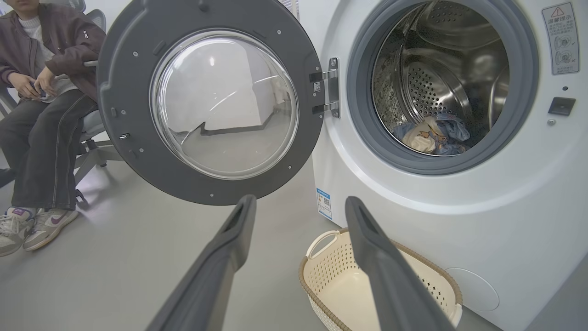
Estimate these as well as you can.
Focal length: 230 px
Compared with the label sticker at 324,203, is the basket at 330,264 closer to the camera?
yes
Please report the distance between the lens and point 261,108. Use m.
0.435 meters or so.
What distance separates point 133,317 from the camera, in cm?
Roughly 55.5 centimeters from the viewpoint.
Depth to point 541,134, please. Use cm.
I'd say 28.3 centimeters.
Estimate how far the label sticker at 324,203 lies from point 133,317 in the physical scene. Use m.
Around 0.601 meters.
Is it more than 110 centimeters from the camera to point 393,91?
no
